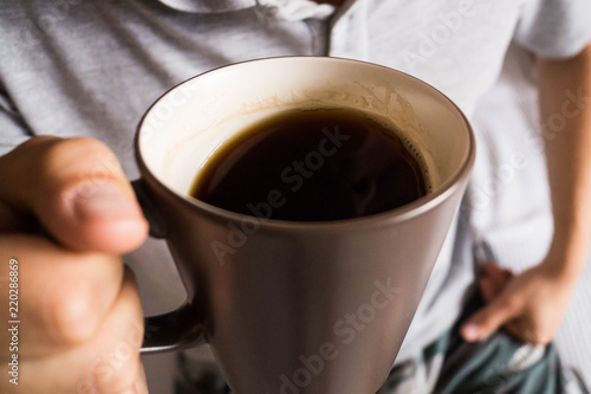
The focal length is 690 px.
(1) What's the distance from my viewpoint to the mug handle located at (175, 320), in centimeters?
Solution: 22.2 cm
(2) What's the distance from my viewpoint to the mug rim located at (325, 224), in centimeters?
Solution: 17.6 cm
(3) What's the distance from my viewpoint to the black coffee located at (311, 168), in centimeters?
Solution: 23.6 cm
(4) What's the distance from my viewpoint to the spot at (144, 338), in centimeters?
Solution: 21.7 cm
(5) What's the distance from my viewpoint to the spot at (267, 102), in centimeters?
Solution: 24.7 cm
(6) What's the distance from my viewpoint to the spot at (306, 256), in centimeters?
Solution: 18.0 cm
